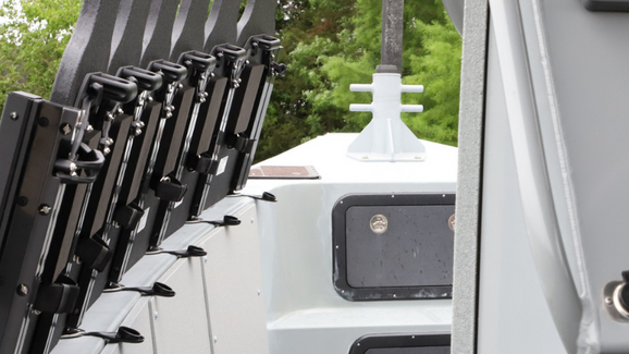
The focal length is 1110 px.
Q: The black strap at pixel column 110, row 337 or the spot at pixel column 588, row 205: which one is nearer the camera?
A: the spot at pixel column 588, row 205
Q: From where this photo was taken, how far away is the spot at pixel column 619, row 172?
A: 999 millimetres
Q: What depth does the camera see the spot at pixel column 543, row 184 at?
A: 1005 millimetres
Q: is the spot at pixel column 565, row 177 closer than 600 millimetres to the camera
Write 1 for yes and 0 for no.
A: 0
